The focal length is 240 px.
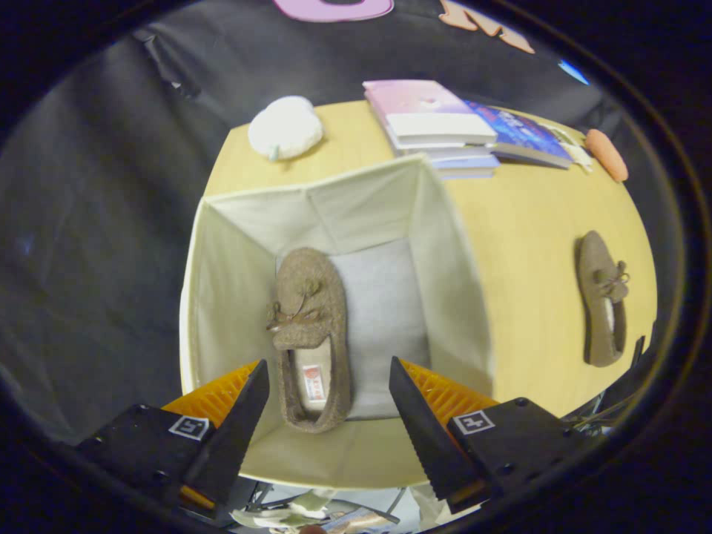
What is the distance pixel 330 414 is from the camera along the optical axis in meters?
0.183

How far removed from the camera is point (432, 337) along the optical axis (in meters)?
0.233

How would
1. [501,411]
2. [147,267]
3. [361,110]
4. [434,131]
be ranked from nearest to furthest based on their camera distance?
1. [501,411]
2. [434,131]
3. [147,267]
4. [361,110]

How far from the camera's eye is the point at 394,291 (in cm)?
27.8

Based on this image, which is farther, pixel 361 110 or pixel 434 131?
pixel 361 110

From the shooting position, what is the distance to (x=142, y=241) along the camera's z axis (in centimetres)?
37.7

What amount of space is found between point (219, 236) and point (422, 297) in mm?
220

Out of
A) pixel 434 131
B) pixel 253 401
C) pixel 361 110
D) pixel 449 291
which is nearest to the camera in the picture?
pixel 253 401

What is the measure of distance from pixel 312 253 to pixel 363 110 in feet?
1.472

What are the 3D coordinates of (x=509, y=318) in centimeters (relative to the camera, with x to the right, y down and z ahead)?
(19.6, 7.1, 25.6)

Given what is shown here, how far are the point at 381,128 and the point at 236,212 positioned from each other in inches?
14.43

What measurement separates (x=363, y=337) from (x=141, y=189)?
0.632 metres

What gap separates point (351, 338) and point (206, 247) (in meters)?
0.186

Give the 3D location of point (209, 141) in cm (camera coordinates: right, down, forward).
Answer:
(-48.4, -50.8, 61.5)

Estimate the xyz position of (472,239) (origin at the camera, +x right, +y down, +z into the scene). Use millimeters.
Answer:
(160, -44, 304)

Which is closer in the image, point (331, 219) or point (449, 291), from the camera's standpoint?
point (449, 291)

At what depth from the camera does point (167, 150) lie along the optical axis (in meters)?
0.460

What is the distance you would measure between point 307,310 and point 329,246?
0.293 ft

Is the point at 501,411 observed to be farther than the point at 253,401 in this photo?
No

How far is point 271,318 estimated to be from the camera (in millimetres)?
242

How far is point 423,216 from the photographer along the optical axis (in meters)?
0.200

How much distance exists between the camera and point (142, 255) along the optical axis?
368mm

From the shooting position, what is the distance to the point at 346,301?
0.282 metres
